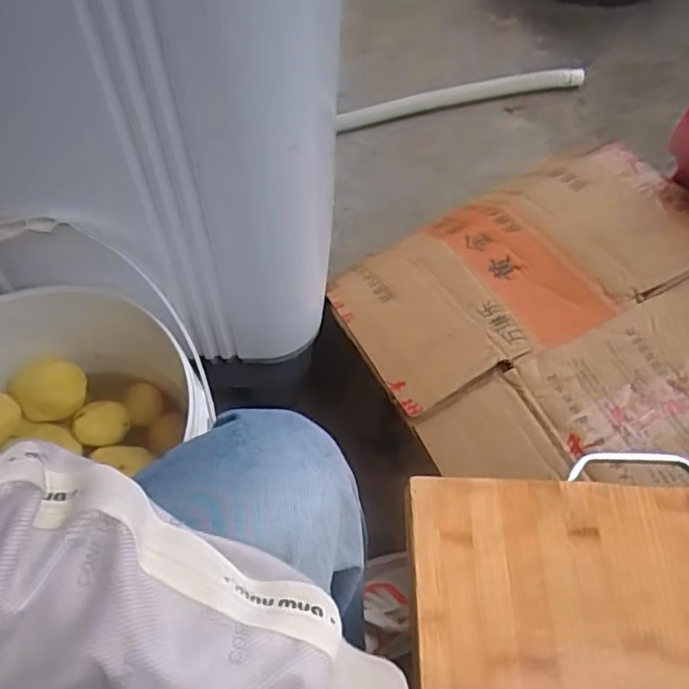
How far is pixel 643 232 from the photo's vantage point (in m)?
0.679

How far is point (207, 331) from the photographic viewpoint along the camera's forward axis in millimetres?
699

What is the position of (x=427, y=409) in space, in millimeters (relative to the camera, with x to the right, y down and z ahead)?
(75, 66, 618)

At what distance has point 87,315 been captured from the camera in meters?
0.608

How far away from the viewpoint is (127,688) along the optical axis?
0.252 meters

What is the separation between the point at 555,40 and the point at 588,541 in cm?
127.4

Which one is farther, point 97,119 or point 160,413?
point 160,413

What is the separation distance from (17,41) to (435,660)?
564 millimetres

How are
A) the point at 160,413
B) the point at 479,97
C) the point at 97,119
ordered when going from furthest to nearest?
1. the point at 479,97
2. the point at 160,413
3. the point at 97,119

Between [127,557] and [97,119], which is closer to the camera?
[127,557]

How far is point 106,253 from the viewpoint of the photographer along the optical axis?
0.563 meters

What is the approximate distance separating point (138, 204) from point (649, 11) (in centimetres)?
133.8

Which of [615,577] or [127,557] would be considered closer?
[127,557]

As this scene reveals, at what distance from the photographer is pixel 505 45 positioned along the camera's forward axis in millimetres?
1446

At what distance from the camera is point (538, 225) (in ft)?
2.355

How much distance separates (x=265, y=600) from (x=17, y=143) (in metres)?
0.495

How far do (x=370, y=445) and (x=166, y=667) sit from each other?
2.114 feet

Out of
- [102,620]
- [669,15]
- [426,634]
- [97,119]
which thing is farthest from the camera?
[669,15]

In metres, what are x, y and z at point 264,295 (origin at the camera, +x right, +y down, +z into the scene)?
(-0.091, -0.050, 0.694)

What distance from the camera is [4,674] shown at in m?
0.247

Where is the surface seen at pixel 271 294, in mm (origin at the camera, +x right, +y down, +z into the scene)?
(-83, -50, 693)

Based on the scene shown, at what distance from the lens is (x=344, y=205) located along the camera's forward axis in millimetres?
1199

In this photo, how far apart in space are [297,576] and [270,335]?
41.9 cm
